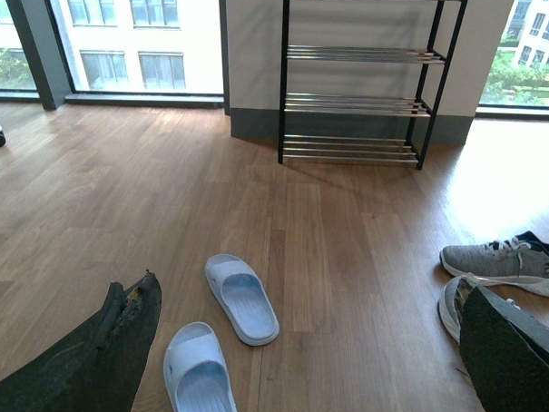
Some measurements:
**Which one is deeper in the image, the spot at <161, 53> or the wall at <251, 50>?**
The spot at <161, 53>.

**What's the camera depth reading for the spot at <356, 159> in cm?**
126.0 centimetres.

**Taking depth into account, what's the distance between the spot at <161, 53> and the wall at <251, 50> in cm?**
76.1 centimetres.

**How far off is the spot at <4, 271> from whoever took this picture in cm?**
79.8 centimetres.

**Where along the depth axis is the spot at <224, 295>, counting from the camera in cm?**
71.5 centimetres.

